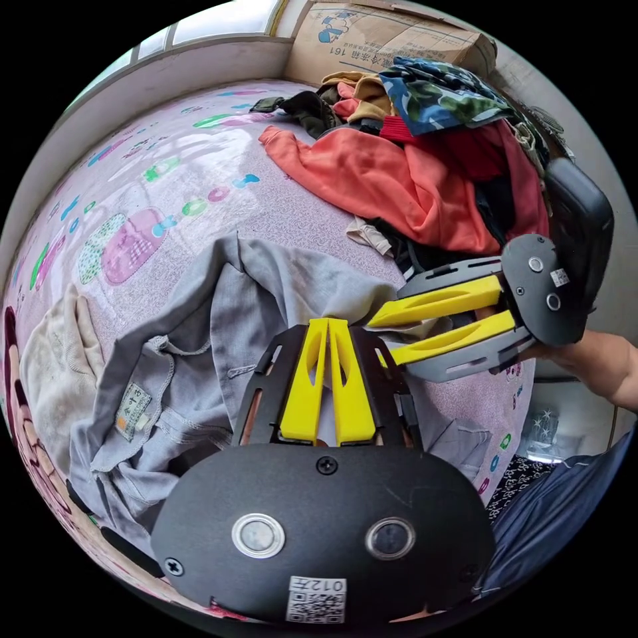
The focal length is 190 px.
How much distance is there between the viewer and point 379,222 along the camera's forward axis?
0.278 metres

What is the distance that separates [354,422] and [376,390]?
18 millimetres

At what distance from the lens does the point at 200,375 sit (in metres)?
0.186

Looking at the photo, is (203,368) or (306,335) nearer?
(306,335)

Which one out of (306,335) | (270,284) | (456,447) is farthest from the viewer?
(456,447)

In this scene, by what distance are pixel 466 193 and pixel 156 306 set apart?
551mm

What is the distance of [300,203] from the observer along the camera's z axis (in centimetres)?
28.0

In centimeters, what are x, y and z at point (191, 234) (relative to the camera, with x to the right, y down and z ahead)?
(-19.4, -13.3, 22.0)

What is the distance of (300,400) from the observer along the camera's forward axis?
0.240 feet

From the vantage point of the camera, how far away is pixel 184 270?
20.7cm

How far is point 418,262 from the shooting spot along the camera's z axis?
0.902 feet

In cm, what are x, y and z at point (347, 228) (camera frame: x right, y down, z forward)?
(4.2, -15.9, 28.6)

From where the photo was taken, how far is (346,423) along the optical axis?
0.215 feet

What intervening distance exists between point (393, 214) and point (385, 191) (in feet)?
0.135

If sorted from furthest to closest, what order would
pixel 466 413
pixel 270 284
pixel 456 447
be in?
pixel 466 413 > pixel 456 447 > pixel 270 284

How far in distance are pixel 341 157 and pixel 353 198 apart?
80 millimetres

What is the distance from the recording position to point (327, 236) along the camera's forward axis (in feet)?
0.896

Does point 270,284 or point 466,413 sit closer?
point 270,284

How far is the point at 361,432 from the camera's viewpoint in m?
0.062

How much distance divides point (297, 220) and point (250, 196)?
0.097 meters

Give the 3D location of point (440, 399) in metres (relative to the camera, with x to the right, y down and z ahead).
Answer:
(0.196, 0.124, 0.256)

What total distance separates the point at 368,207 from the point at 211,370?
0.338 m

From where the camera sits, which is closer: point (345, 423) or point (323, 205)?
point (345, 423)
